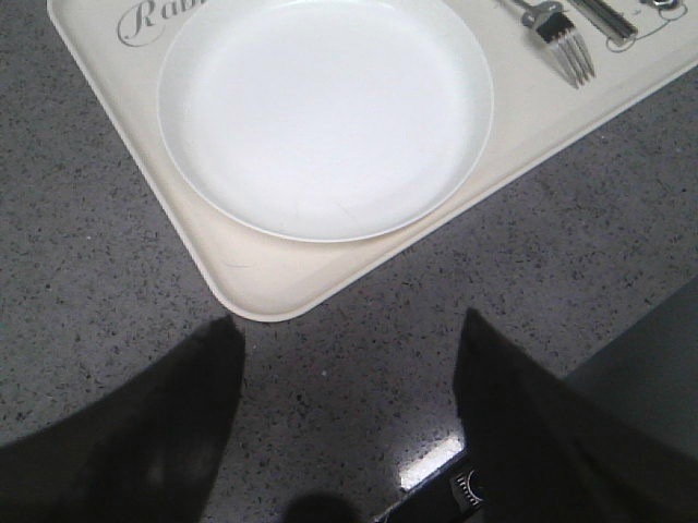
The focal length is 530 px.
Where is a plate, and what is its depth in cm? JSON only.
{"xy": [325, 120], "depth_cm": 31.0}
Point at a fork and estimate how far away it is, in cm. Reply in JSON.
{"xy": [543, 16], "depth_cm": 33.0}
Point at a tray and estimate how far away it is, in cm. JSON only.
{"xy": [267, 278], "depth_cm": 27.5}
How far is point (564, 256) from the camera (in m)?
0.284
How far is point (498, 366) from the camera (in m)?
0.098
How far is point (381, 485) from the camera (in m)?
0.241
